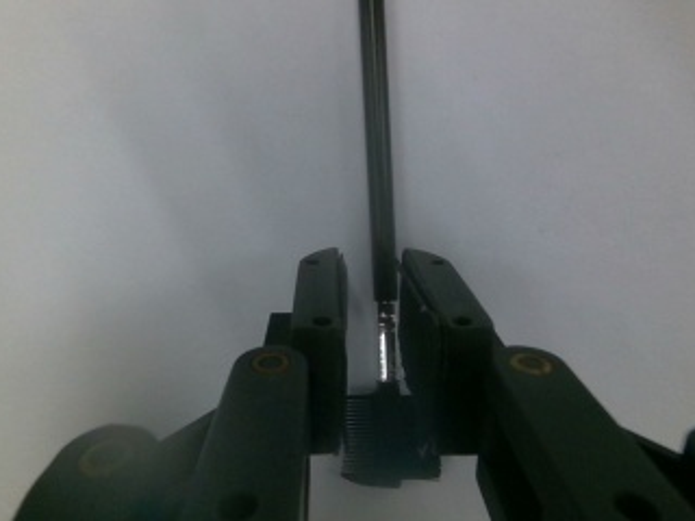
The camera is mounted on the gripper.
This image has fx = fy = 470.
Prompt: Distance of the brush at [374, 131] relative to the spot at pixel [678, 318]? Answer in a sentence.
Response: Going straight from the spot at pixel [678, 318] to the brush at [374, 131] covers 8.4cm.

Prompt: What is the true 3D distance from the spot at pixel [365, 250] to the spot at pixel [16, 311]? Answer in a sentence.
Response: From the spot at pixel [365, 250] to the spot at pixel [16, 311] it is 10.2cm.

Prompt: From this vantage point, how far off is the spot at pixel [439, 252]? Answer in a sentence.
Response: From the lens, the spot at pixel [439, 252] is about 11.6cm away.

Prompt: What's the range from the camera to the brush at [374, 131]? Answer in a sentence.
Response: The depth of the brush at [374, 131] is 11.1cm.

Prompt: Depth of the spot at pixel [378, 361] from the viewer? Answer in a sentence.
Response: Along the camera's viewing axis, the spot at pixel [378, 361] is 10.8cm out.

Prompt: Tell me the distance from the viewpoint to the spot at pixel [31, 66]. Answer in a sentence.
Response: The distance from the camera to the spot at pixel [31, 66] comes out to 11.9cm.

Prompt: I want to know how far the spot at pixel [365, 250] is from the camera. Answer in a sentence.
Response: From the viewpoint of this photo, the spot at pixel [365, 250] is 11.8cm away.

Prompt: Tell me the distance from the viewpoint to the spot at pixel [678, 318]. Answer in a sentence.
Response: Measured from the camera, the spot at pixel [678, 318] is 11.3cm away.

